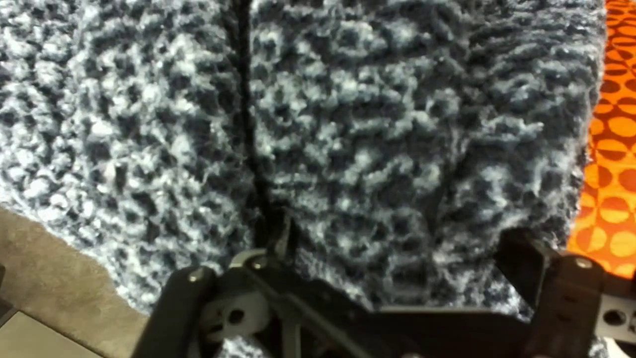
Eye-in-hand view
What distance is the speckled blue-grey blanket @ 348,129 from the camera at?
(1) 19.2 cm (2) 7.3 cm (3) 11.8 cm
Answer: 3
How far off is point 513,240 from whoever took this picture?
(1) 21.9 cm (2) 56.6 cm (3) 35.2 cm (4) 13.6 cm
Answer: 4
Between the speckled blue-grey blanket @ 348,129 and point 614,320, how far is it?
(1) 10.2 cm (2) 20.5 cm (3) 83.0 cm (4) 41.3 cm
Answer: 1
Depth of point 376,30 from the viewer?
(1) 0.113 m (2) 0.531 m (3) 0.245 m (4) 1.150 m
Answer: 1
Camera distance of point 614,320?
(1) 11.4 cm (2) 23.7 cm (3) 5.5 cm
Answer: 1
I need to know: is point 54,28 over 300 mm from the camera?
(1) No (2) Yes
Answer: 1
